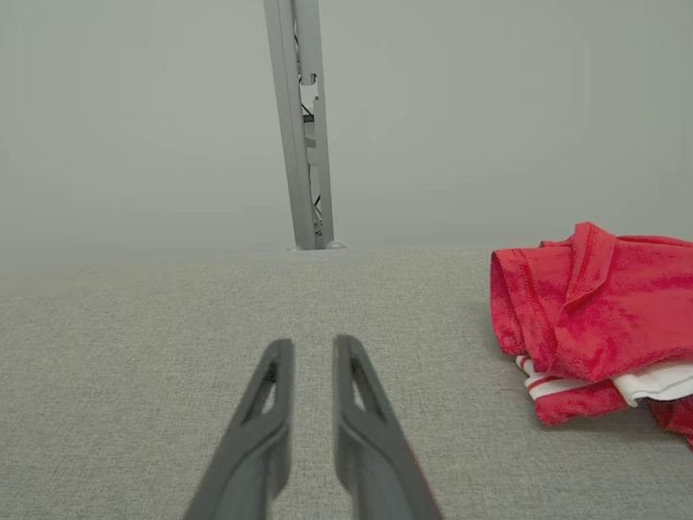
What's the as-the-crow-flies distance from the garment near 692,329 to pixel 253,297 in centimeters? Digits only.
30.1
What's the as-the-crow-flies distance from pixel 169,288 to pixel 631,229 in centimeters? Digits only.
71.3
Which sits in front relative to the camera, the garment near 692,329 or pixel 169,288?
garment near 692,329
